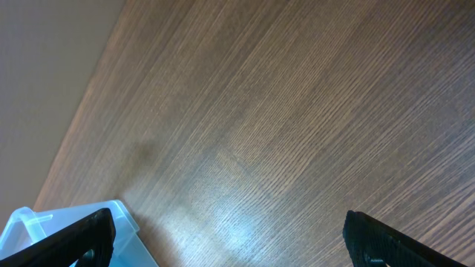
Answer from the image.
Operator: What distance along the pointing axis separates the jaws from the container located at <32, 225>?
Robot: 5.4 inches
Operator: What planar nudge makes the fingers point straight at the container located at <32, 225>?
Robot: left: 9.5 inches; down: 5.8 inches
